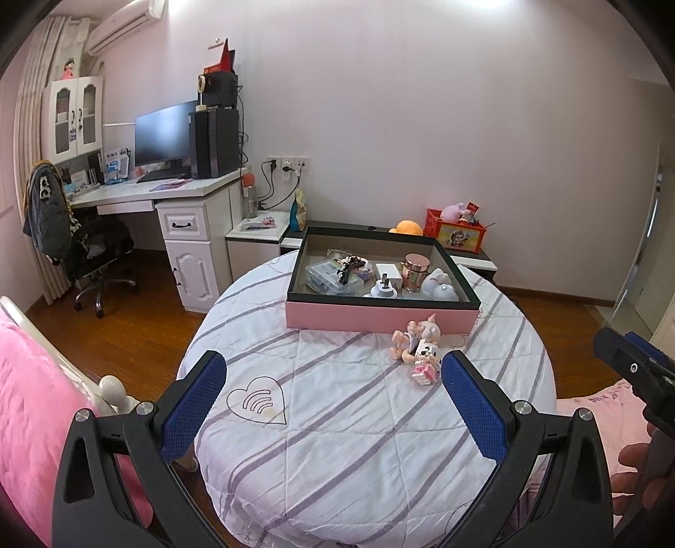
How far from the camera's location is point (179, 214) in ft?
3.435

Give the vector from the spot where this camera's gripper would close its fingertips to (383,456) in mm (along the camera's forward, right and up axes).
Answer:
(74, 51, -139)

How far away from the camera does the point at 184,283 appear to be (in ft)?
4.167

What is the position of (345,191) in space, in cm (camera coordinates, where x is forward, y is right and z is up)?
(147.9, 8.6, 51.1)

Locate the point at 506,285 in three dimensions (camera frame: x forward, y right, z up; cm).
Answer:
(168.6, 135.4, -5.9)

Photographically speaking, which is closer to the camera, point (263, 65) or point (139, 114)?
point (263, 65)

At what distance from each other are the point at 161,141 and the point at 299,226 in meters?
1.071

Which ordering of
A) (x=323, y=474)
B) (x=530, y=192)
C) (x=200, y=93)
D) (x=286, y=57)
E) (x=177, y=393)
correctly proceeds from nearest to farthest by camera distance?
(x=177, y=393)
(x=323, y=474)
(x=200, y=93)
(x=286, y=57)
(x=530, y=192)

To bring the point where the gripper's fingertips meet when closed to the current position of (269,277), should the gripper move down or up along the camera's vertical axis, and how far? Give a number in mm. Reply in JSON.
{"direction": "up", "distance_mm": 35}

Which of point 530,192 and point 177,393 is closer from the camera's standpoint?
point 177,393

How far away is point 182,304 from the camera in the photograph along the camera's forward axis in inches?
55.89

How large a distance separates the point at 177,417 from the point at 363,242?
0.504 metres

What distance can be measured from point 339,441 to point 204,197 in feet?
3.747

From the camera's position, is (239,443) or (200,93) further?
(200,93)

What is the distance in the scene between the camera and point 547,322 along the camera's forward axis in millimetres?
1438

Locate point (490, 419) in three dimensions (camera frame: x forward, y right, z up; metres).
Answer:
(0.063, 0.051, -0.046)

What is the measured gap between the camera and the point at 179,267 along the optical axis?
1211 millimetres

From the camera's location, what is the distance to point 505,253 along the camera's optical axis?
1.563 metres

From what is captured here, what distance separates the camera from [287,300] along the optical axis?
340 millimetres

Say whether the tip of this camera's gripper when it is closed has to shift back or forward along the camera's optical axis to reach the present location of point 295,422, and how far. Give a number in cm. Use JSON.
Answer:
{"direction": "forward", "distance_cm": 10.5}

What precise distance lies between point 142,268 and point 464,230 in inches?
91.05

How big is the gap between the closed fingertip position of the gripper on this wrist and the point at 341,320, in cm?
22.1

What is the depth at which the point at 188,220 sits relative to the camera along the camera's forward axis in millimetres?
1064

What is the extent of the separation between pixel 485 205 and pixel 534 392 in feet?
4.931

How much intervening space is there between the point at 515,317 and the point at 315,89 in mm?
1432

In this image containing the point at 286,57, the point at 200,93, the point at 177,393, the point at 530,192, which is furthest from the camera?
the point at 530,192

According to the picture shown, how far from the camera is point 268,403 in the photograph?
9.92 inches
